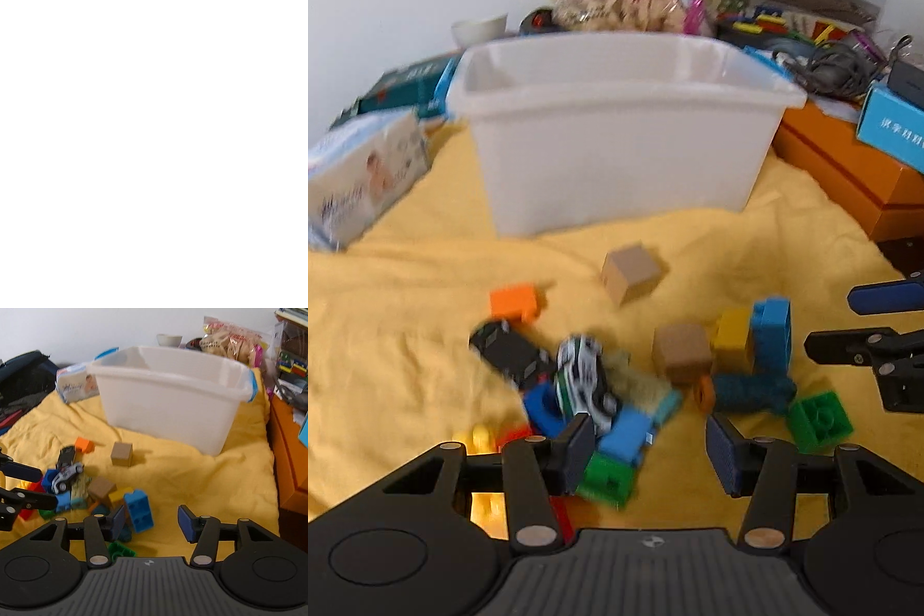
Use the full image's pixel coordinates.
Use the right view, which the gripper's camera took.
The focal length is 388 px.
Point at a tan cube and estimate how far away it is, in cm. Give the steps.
Location: (631, 277)
Opposite edges: (622, 248), (644, 296)
Span in pixels = sqrt((644 - 622)^2 + (296 - 248)^2) = 53 px
Actual span: about 3.6 cm
Depth = focal length * actual span / span in pixels = 388 * 3.6 / 53 = 26.4 cm
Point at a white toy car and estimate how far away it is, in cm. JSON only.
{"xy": [585, 376], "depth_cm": 20.1}
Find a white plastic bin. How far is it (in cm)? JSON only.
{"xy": [619, 138], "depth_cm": 24.5}
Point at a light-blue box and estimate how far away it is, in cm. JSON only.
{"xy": [906, 132], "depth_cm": 27.8}
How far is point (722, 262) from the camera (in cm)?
29.4
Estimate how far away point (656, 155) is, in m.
0.268
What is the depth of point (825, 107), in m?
0.361
